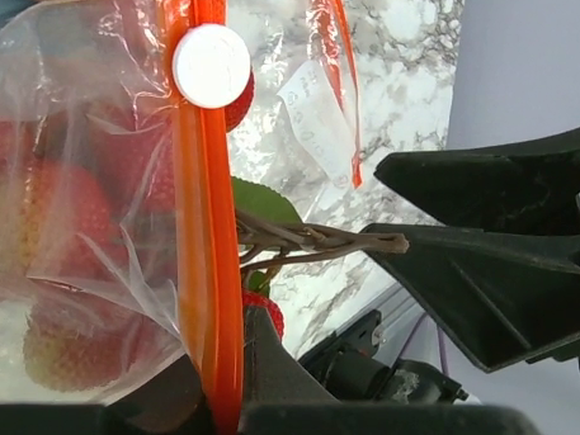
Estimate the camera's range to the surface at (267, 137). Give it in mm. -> approximately 407 millimetres
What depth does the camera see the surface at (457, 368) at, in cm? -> approximately 83.5 centimetres
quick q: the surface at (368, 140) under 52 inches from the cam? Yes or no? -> yes
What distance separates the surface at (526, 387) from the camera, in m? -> approximately 0.765 metres
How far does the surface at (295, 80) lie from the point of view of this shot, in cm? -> approximately 41.6 centimetres
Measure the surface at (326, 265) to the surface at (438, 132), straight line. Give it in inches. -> approximately 10.0 inches
